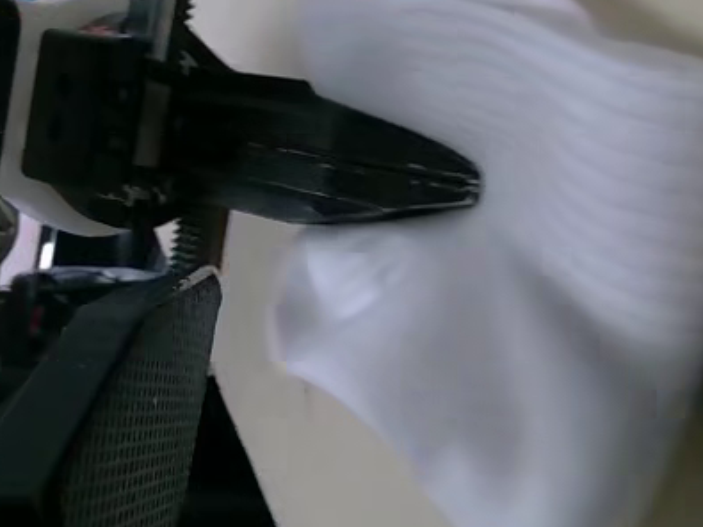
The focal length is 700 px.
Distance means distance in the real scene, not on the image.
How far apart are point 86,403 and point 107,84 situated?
11.1 cm

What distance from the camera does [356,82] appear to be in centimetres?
13.8

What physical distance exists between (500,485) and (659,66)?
0.180 ft

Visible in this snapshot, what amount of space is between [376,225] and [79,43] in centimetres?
7.9

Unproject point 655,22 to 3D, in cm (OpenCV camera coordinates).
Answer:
(4.5, -3.6, 9.8)

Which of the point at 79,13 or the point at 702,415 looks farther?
the point at 79,13

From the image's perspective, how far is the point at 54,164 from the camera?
162mm

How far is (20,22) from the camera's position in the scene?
15.1 cm

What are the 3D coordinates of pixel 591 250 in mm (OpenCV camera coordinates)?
(31, -2, 87)

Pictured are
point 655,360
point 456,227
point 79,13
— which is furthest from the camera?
point 79,13

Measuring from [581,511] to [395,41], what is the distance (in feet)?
0.28

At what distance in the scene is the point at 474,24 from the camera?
0.361ft

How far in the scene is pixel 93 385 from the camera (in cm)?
6.6

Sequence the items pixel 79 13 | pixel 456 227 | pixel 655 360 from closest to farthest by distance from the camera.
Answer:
pixel 655 360 → pixel 456 227 → pixel 79 13

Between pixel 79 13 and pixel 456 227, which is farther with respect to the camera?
pixel 79 13

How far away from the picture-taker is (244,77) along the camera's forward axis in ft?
0.52

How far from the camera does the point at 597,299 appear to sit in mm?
87

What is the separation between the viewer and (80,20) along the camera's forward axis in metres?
0.17

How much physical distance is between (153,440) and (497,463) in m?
0.04

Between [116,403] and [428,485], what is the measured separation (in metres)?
0.05

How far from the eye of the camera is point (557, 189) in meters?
0.09

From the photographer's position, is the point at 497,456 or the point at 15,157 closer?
the point at 497,456

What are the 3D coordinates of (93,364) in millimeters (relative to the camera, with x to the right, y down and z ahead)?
(-24, 9, 69)
